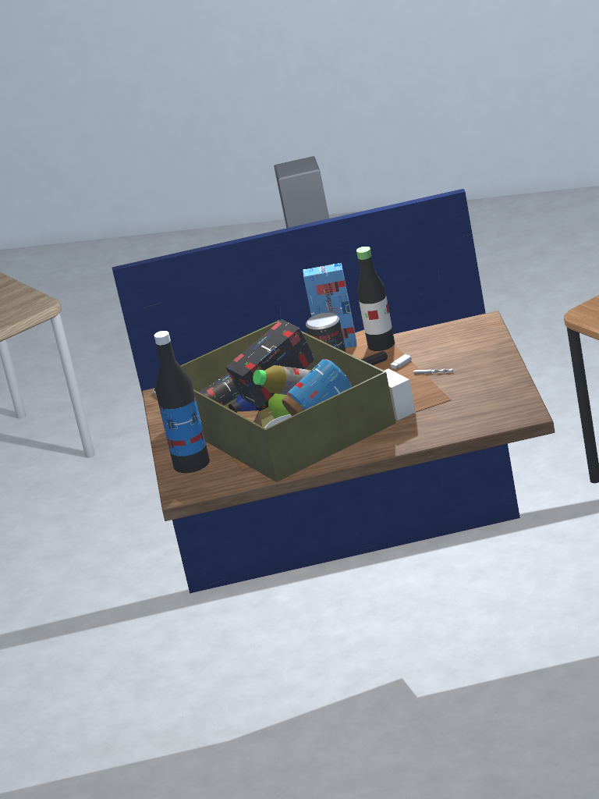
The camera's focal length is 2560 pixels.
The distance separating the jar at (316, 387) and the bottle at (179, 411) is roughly 0.9 feet.
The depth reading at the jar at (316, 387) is 17.1 feet.
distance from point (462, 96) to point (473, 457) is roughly 6.6 feet
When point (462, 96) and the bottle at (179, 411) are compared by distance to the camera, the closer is the bottle at (179, 411).
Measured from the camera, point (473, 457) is 20.2 feet away.
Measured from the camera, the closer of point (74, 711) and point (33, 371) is point (74, 711).
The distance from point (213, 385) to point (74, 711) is 3.1 feet.
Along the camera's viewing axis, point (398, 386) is 17.2 feet out.
